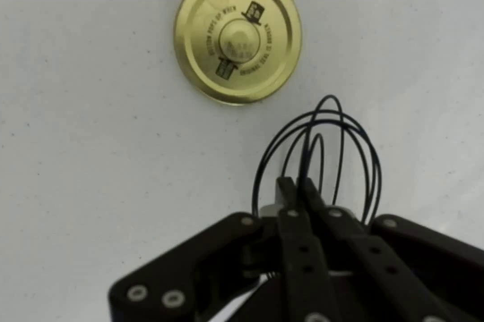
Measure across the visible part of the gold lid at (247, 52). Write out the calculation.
True size ≈ 6.4 cm
Edge pixels: (175, 52), (300, 52)
Apparent size = 300 - 175 = 125 px
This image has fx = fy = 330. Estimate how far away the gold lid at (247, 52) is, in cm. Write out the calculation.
Depth = focal length · true size / apparent size = 330 · 6.4 / 125 = 16.9 cm
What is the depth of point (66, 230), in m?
0.19
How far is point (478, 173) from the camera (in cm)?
22.4
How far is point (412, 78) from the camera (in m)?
0.20
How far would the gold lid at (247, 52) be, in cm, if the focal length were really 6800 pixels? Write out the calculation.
Depth = focal length · true size / apparent size = 6800 · 6.4 / 125 = 348.2 cm
